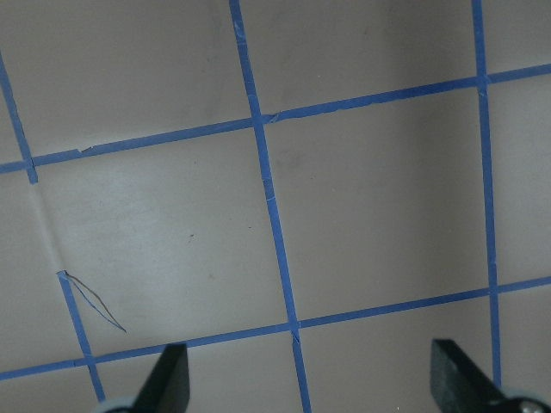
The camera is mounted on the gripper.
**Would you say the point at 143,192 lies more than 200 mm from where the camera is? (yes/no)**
yes

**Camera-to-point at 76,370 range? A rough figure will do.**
approximately 480 mm

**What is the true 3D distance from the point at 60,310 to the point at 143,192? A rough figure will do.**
approximately 174 mm

